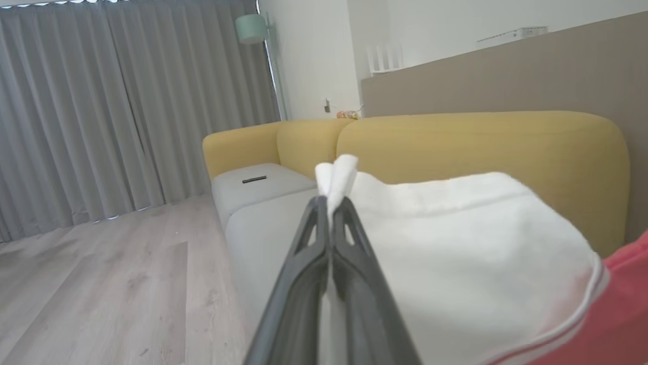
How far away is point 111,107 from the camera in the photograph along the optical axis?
3053mm

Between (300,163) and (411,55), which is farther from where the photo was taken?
(300,163)

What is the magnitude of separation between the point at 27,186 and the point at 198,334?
2.955 metres

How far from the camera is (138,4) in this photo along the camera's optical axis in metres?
3.004

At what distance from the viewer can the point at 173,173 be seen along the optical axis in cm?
340.6

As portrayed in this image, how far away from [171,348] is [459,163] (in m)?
1.202

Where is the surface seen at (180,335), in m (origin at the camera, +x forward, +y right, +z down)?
(1.217, -0.567, 0.605)

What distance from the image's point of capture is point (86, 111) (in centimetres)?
297.6

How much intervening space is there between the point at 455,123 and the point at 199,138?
3.082 meters

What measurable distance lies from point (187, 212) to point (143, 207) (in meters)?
0.763

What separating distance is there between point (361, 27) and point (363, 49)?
124 mm

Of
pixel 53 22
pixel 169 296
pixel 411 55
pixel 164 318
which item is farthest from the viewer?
pixel 53 22

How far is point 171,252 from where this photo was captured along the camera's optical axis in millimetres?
2048

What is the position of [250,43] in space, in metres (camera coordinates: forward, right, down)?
(3.088, -0.739, -1.400)

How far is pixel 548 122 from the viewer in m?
0.705

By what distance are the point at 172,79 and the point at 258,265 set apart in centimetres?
299.1

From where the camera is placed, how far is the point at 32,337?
1325mm

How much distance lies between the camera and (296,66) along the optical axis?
109.44 inches

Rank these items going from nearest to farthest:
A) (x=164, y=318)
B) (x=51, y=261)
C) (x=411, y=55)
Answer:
(x=164, y=318) → (x=411, y=55) → (x=51, y=261)

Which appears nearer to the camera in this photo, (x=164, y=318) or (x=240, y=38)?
(x=164, y=318)

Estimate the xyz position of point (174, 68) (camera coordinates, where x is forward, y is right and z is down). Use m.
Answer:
(3.225, -1.569, -1.196)

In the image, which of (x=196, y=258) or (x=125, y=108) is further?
(x=125, y=108)

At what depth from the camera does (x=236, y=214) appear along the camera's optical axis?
1482 millimetres
